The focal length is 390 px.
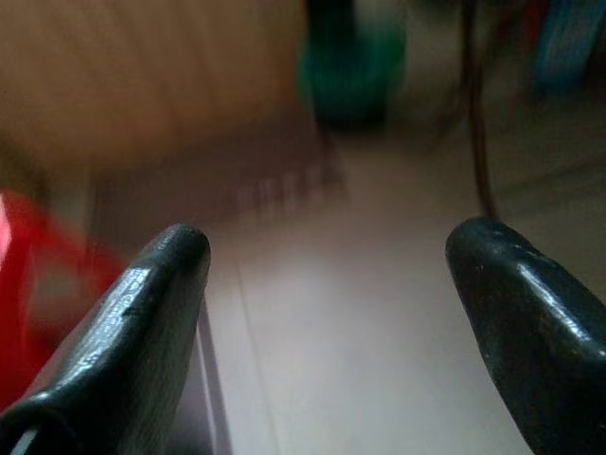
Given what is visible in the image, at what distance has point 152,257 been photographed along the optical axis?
78mm

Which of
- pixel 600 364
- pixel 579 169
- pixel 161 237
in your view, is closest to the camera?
pixel 600 364

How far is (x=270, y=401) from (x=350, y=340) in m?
0.20

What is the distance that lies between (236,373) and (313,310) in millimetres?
209

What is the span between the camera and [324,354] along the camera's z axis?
31.15 inches

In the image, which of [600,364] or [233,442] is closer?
[600,364]

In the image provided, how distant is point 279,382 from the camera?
77.4 cm

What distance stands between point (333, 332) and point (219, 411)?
28.0 centimetres

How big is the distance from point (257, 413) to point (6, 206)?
560 mm

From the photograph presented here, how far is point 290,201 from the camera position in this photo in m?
1.01

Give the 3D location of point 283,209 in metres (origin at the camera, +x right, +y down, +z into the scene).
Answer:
(-0.054, -0.038, 0.994)

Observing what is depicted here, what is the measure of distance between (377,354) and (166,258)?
0.77 m

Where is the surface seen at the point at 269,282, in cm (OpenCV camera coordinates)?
(-8.1, 13.3, 88.5)

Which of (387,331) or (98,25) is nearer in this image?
(387,331)

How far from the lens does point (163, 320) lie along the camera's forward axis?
6.7cm

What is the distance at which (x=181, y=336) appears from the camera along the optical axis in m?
0.08

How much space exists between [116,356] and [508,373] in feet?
0.23

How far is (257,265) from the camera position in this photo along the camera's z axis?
912 millimetres

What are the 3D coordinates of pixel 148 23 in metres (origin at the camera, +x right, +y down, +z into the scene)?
(-0.422, -0.544, 1.026)

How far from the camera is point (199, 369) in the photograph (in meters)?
0.81

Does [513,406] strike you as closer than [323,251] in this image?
Yes

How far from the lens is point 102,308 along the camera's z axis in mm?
64

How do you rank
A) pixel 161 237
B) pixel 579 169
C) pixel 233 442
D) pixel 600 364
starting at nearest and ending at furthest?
pixel 600 364, pixel 161 237, pixel 233 442, pixel 579 169
